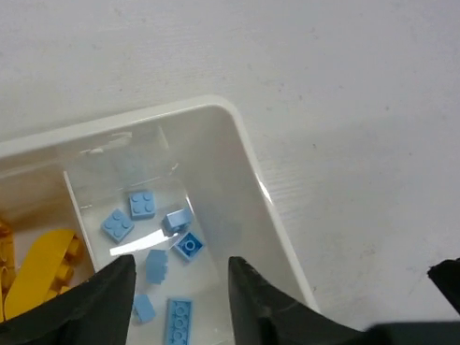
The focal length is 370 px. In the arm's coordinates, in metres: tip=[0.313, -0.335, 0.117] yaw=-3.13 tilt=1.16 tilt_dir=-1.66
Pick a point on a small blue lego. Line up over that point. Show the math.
Small blue lego: at (178, 327)
Going straight down, the gripper lands at: (159, 287)
Gap right in the image ≈ 0.013 m
Gap up in the image ≈ -0.026 m
Image right, in the arm's axes = (cos(yaw), sin(yaw)) = (cos(-3.13), sin(-3.13)) = (-1.000, -0.012)
Image up, in the arm's axes = (-sin(yaw), cos(yaw)) = (0.012, -1.000)
Move = gap right * image right + gap up * image up = 0.013 * (-1.000, -0.012) + (-0.026) * (0.012, -1.000) = (-0.013, 0.026) m
New position = tip + move = (0.313, -0.335) + (-0.013, 0.026) = (0.300, -0.309) m
Distance to move = sqrt((-0.013)^2 + 0.026^2) = 0.029 m
Lined up before the move (within 0.02 m)? 0.029 >= 0.02, so no
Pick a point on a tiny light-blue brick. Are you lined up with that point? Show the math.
Tiny light-blue brick: at (143, 209)
Going straight down, the gripper lands at: (159, 287)
Gap right in the image ≈ -0.012 m
Gap up in the image ≈ 0.050 m
Image right, in the arm's axes = (cos(yaw), sin(yaw)) = (cos(-3.13), sin(-3.13)) = (-1.000, -0.012)
Image up, in the arm's axes = (-sin(yaw), cos(yaw)) = (0.012, -1.000)
Move = gap right * image right + gap up * image up = -0.012 * (-1.000, -0.012) + 0.050 * (0.012, -1.000) = (0.013, -0.050) m
New position = tip + move = (0.313, -0.335) + (0.013, -0.050) = (0.326, -0.385) m
Distance to move = sqrt(0.013^2 + (-0.050)^2) = 0.052 m
Lined up (within 0.02 m)? 0.052 >= 0.02, so no
